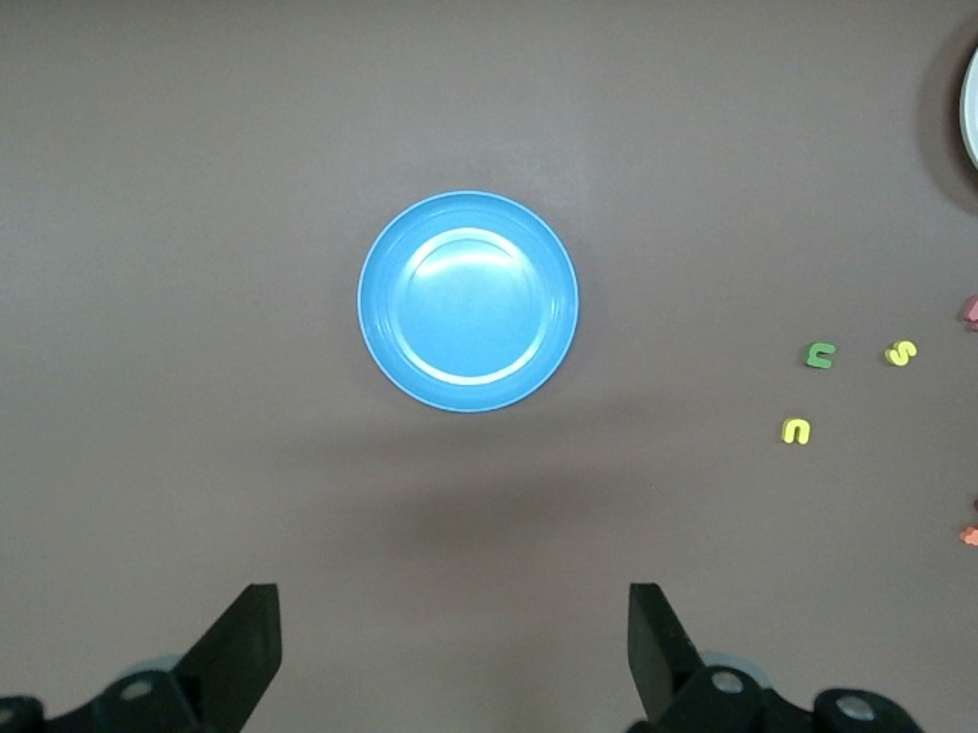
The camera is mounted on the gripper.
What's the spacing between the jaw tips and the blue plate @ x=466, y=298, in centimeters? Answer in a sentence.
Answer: The blue plate @ x=466, y=298 is located 40.4 centimetres from the end effector's fingertips.
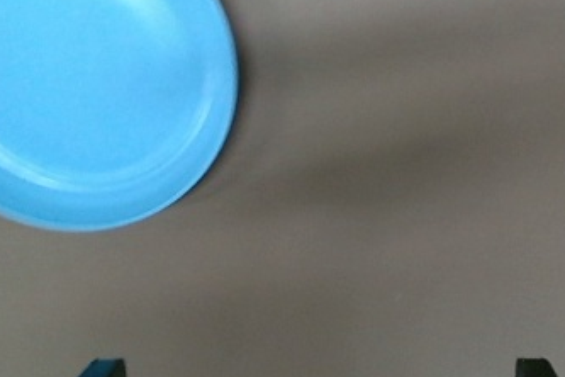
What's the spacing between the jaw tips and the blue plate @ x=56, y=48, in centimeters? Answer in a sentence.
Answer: The blue plate @ x=56, y=48 is located 29.9 centimetres from the end effector's fingertips.
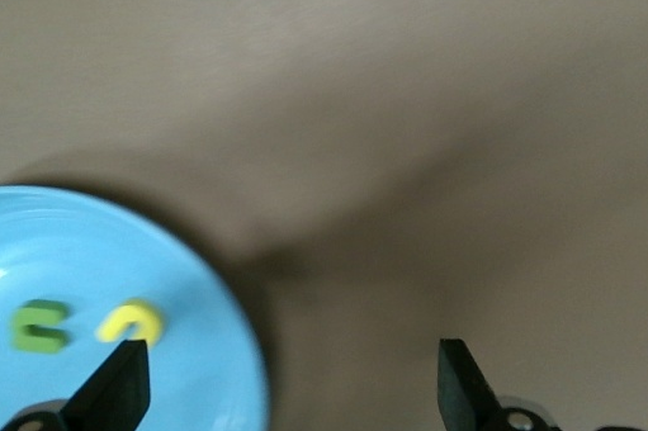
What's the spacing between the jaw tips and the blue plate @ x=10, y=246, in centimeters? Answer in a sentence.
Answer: The blue plate @ x=10, y=246 is located 14.7 centimetres from the end effector's fingertips.
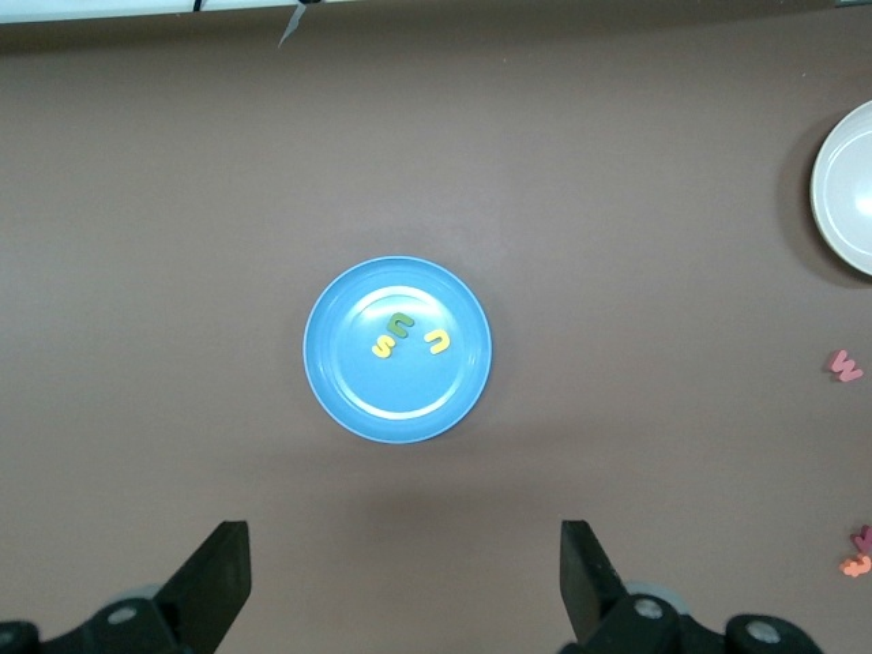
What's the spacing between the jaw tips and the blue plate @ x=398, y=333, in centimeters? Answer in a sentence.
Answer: The blue plate @ x=398, y=333 is located 41.1 centimetres from the end effector's fingertips.
